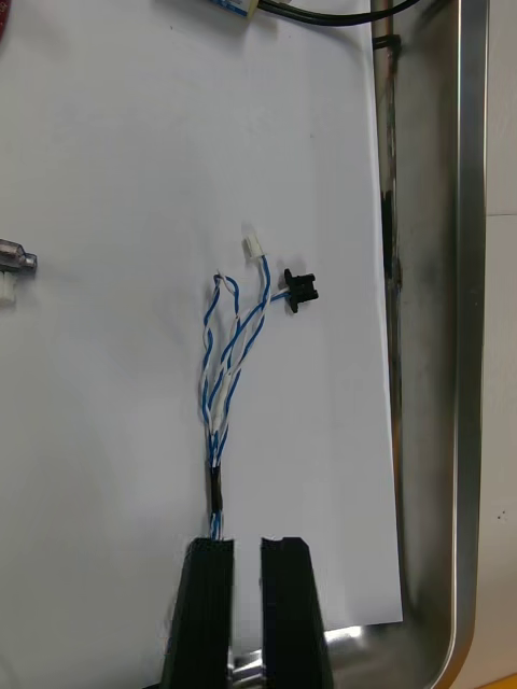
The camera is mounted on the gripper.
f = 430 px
### the depth at the surface at (x=250, y=71)? Measure in centimetres. Tell me briefly.
Roughly 13.5 centimetres.

### Need depth of the surface at (x=61, y=598) from the camera. Measure in centimetres. Answer in a sentence.
That's 14.8 centimetres.

### Tell me whether the surface at (x=274, y=534) is closer to the camera than the surface at (x=31, y=68).
nope

